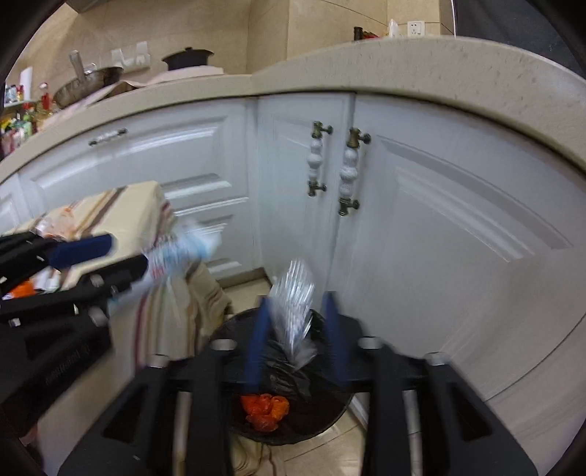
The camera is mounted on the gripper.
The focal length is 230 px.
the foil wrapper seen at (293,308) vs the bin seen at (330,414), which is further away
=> bin
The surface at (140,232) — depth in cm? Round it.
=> 25
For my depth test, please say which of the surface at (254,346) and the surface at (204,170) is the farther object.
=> surface at (204,170)
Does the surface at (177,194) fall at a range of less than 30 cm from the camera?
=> No
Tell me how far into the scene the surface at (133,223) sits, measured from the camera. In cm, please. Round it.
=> 25
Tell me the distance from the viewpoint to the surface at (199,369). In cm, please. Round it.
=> 6
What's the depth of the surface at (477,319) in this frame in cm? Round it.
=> 16
